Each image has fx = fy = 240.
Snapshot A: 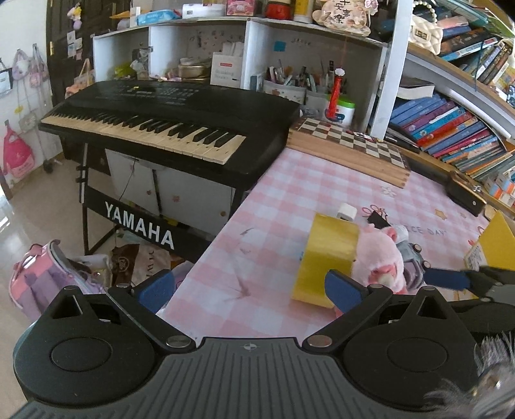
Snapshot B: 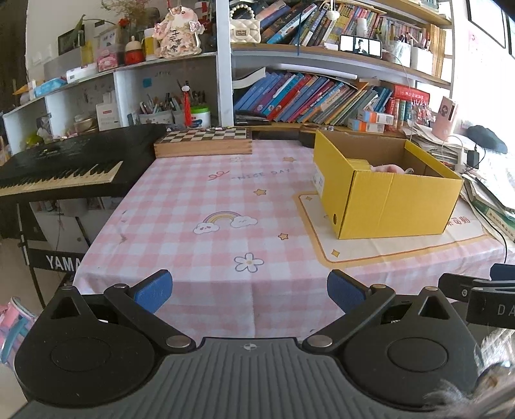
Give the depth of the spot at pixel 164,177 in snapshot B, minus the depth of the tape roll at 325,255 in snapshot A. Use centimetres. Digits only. 36.4
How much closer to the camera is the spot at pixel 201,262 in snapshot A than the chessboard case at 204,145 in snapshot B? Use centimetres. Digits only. 37.8
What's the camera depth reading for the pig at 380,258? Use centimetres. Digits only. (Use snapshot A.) 17.0
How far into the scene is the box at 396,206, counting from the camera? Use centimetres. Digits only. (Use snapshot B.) 31.9
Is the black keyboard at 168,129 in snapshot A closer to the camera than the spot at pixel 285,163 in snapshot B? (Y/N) Y
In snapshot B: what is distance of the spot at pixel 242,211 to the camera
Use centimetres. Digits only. 42.7
